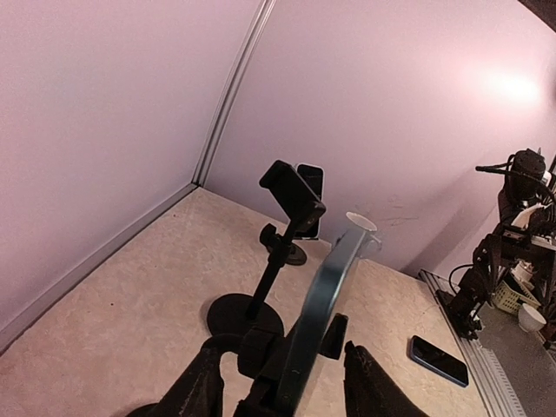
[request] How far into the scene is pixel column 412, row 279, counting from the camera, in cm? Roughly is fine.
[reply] 80 cm
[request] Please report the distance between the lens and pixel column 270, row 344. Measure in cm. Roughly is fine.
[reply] 12 cm
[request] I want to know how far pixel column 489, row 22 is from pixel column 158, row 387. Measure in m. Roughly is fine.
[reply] 1.08 m
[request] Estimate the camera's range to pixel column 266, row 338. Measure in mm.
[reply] 121 mm
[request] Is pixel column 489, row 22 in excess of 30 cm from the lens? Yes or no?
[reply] Yes
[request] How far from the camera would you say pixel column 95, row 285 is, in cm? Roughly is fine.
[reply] 36 cm
